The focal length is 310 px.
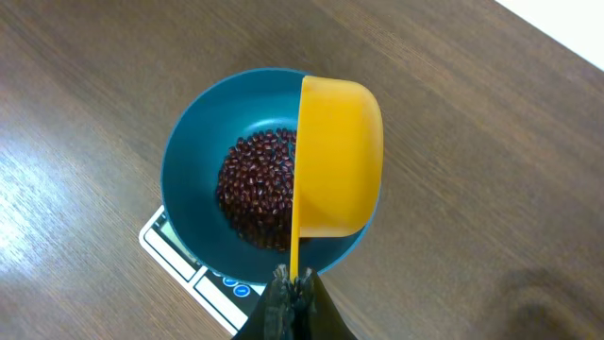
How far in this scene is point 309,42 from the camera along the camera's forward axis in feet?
1.22

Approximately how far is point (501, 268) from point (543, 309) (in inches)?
2.07

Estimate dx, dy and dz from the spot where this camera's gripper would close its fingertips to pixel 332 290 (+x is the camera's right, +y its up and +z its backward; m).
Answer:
(0.034, -0.089, -0.217)

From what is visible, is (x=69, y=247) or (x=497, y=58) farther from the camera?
(x=497, y=58)

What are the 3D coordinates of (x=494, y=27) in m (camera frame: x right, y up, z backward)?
(0.238, 0.172, -0.368)

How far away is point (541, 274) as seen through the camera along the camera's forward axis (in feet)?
1.02

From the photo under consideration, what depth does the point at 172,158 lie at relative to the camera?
0.24m

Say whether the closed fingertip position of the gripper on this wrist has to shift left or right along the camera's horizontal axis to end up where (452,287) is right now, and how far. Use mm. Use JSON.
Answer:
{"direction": "right", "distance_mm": 156}

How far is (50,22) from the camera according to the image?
1.267ft

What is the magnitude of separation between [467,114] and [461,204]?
10.3cm

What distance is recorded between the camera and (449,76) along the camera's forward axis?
357 millimetres

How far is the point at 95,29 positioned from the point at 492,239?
52.6 cm

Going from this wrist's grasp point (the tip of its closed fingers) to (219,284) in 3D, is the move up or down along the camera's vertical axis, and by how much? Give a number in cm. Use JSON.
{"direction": "down", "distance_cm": 7.8}

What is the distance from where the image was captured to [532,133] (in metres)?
0.34

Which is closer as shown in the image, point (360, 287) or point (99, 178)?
point (360, 287)

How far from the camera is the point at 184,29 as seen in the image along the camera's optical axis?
379 millimetres

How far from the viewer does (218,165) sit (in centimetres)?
29.6

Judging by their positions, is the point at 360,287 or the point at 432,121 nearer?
the point at 360,287

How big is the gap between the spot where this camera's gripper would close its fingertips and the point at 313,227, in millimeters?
18

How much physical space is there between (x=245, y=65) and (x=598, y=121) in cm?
40.7

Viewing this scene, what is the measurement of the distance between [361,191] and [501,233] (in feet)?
0.97

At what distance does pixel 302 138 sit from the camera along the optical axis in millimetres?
99

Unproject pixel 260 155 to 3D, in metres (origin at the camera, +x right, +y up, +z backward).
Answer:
(-0.038, 0.013, -0.296)

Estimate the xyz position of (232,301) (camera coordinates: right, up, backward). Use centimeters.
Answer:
(-6.5, -12.8, -29.5)

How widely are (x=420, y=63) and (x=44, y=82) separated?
0.45 m
